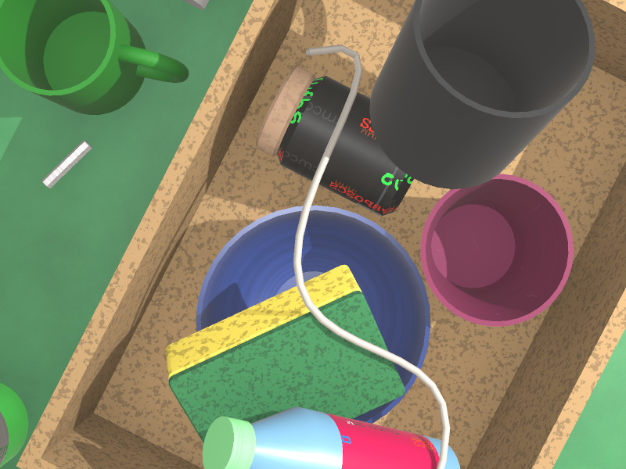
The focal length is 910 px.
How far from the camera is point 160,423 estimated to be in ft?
2.012

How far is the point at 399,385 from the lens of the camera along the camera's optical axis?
0.516 metres

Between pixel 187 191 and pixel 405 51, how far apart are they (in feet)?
0.528

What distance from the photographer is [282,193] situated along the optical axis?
610 millimetres

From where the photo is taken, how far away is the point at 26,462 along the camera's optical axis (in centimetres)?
49.6

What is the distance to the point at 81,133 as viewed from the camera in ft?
2.013

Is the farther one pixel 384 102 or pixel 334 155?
pixel 334 155

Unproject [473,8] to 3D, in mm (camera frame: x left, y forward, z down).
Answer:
(-87, 491, -122)

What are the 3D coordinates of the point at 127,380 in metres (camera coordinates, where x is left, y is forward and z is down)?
(0.125, 0.613, 0.098)

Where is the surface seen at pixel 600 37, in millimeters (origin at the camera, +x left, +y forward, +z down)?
(-173, 550, -119)

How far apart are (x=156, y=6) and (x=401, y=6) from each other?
0.165 m

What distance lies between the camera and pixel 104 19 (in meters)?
0.608

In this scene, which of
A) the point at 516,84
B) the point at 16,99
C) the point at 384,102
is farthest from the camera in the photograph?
the point at 16,99

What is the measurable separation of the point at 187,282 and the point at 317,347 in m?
0.149

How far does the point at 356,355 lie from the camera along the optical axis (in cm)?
50.2

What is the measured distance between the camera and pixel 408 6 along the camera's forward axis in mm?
608

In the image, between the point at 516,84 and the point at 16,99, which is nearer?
the point at 516,84

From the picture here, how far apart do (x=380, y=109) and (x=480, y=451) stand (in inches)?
9.75

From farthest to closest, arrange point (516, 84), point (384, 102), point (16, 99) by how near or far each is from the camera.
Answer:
point (16, 99), point (516, 84), point (384, 102)

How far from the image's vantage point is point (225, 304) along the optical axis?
1.922 ft

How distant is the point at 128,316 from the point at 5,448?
119mm

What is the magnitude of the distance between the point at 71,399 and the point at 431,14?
11.24 inches
